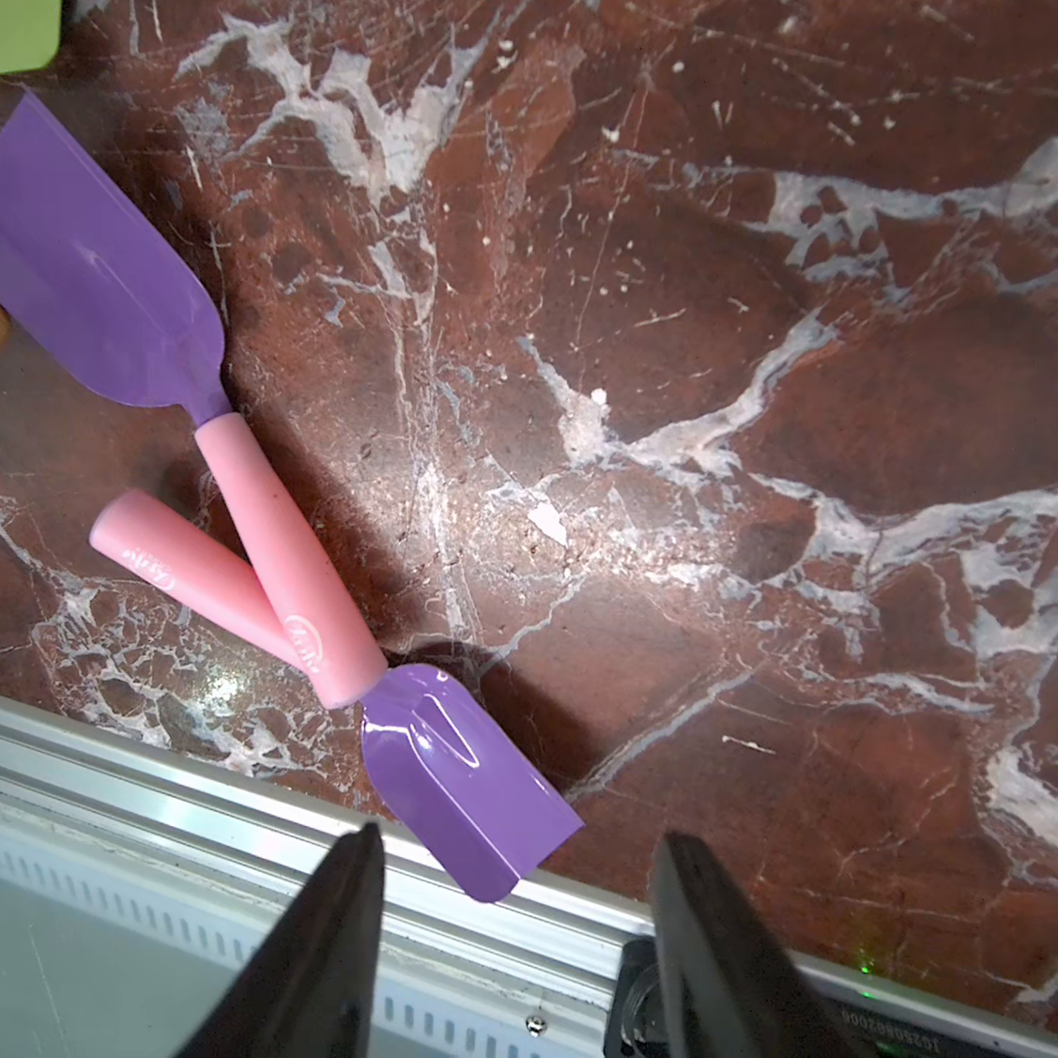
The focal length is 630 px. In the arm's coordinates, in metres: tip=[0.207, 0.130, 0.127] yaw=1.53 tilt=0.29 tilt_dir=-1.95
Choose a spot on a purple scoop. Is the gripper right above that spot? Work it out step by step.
Purple scoop: at (43, 230)
Going straight down, the gripper lands at: (620, 525)
Gap right in the picture ~ -0.191 m
Gap up in the picture ~ 0.082 m
Picture right, in the arm's axes = (cos(yaw), sin(yaw)) = (cos(1.53), sin(1.53)) = (0.041, 0.999)
Picture up, in the arm's axes = (-sin(yaw), cos(yaw)) = (-0.999, 0.041)
Move = gap right * picture right + gap up * picture up = -0.191 * (0.041, 0.999) + 0.082 * (-0.999, 0.041) = (-0.090, -0.187) m
Target = tip + move = (0.207, 0.130) + (-0.090, -0.187) = (0.117, -0.057) m
Length of the move = sqrt((-0.090)**2 + (-0.187)**2) = 0.208 m
Lined up (within 0.02 m)? 0.208 >= 0.02, so no
